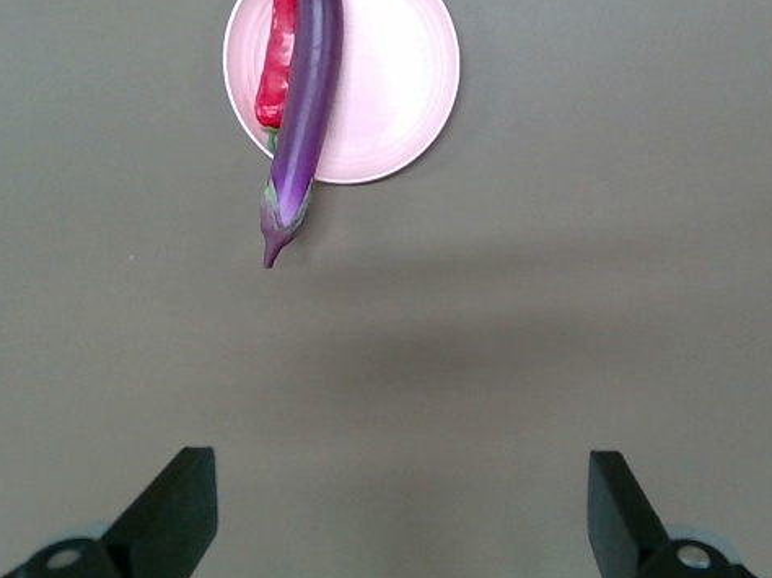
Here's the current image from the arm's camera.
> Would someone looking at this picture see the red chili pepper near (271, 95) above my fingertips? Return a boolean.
true
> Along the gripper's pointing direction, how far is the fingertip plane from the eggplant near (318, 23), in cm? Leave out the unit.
35
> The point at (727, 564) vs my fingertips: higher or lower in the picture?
lower
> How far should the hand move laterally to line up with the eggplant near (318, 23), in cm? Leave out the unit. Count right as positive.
-9
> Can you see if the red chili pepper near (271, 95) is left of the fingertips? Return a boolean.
true
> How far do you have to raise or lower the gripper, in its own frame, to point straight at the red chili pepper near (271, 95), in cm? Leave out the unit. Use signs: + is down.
-14
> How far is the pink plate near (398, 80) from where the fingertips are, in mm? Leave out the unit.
422
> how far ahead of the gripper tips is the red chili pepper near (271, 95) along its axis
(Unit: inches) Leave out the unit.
15
